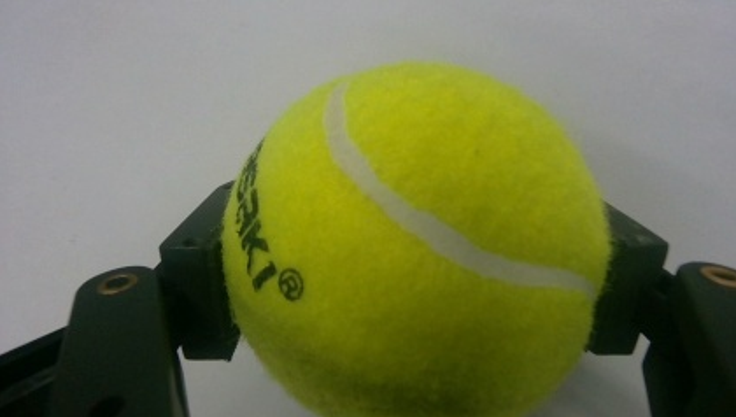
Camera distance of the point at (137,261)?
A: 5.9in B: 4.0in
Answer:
A
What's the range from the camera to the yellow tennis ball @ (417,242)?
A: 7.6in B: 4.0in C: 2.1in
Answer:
C
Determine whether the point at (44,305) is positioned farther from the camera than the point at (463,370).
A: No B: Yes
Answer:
B
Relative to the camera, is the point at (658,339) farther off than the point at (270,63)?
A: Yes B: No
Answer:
B
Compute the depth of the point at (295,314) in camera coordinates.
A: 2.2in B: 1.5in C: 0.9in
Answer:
A
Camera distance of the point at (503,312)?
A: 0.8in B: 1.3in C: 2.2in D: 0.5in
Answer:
C
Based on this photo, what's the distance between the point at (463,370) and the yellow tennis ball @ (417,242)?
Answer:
0.8in
